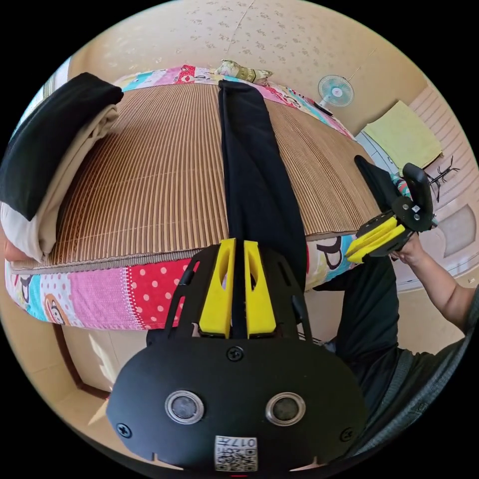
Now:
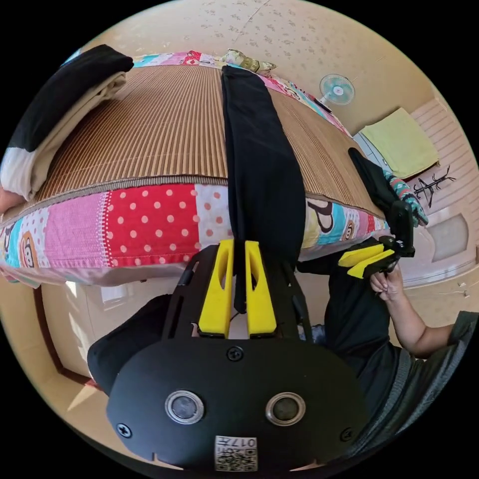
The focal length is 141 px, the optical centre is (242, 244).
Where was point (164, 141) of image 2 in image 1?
[169, 202]
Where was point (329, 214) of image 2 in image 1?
[338, 250]
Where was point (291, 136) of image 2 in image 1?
[296, 162]
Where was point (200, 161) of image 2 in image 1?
[209, 226]
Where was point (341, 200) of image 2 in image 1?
[350, 229]
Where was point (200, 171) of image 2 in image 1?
[212, 240]
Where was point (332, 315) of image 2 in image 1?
[342, 332]
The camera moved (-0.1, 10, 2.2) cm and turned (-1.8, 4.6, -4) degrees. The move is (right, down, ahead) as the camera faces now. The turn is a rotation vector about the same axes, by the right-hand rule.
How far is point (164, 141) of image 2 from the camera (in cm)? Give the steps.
Match in image 1: (169, 202)
Lens distortion: too large to triangulate
Depth by eye: about 20.2 cm
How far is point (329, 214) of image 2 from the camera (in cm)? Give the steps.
Match in image 1: (338, 250)
Lens distortion: too large to triangulate
Depth by eye: about 33.1 cm
